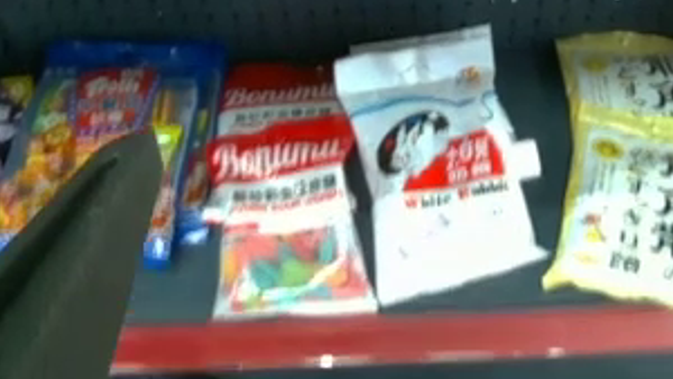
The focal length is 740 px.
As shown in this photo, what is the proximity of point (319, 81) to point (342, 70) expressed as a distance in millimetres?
67

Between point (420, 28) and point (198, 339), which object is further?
point (420, 28)

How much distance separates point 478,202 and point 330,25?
23.8 cm

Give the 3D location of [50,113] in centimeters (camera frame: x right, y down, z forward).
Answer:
(-25.0, -6.7, 66.6)

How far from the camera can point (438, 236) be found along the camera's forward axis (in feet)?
1.888

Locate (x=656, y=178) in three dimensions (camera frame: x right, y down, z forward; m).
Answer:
(0.262, -0.009, 0.592)

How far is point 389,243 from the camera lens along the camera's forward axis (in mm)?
581

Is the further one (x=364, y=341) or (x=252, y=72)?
(x=252, y=72)

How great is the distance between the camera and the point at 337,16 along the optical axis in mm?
695

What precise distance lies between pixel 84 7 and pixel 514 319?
0.475 m

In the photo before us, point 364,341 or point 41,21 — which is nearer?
point 364,341

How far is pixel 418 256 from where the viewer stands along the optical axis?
57.3 centimetres

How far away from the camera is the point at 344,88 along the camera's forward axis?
0.635 metres

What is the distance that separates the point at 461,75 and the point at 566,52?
12.9cm

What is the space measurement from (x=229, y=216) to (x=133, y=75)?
18.6 centimetres

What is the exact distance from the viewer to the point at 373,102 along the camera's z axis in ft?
2.050

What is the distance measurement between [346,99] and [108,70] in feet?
0.742

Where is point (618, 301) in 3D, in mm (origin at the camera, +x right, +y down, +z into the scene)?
(214, 86, 552)

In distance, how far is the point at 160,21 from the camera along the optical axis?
70.4 centimetres

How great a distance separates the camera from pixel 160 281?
1.944 ft

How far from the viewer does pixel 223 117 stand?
679 millimetres
